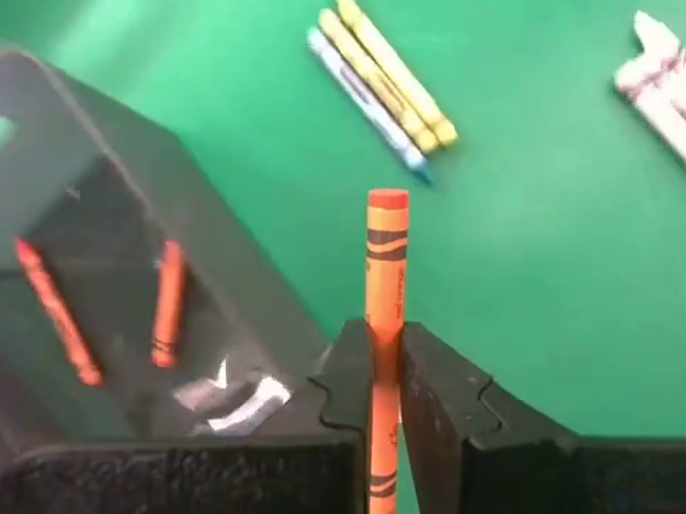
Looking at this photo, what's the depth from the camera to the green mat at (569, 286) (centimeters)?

21.0

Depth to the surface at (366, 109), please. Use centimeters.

21.7

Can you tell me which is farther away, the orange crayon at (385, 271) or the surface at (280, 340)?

surface at (280, 340)

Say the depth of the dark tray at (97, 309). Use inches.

10.0

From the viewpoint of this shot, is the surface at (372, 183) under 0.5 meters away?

Yes

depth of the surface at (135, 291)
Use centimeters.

25.0

